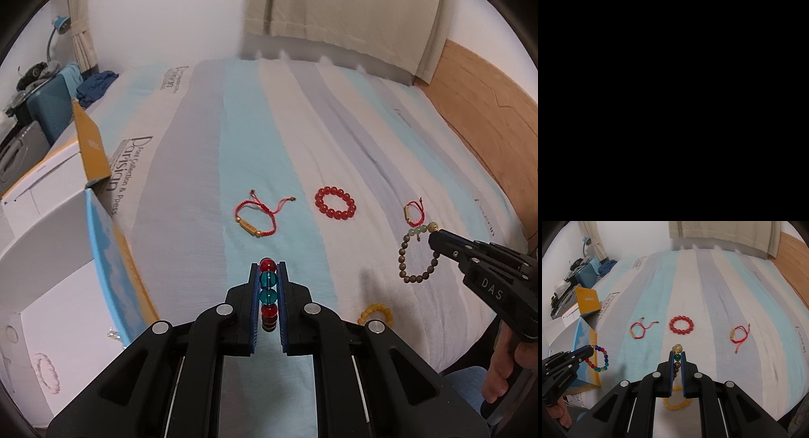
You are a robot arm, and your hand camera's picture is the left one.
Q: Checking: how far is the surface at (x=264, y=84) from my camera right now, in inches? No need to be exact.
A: Its depth is about 26 in.
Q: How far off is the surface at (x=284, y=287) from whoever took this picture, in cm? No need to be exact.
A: Roughly 9 cm.
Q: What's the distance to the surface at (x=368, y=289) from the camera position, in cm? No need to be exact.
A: Maybe 27 cm.
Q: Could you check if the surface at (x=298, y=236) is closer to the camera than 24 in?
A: Yep.
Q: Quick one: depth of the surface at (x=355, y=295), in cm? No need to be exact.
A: I'd estimate 26 cm.
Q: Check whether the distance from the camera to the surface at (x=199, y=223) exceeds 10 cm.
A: Yep.
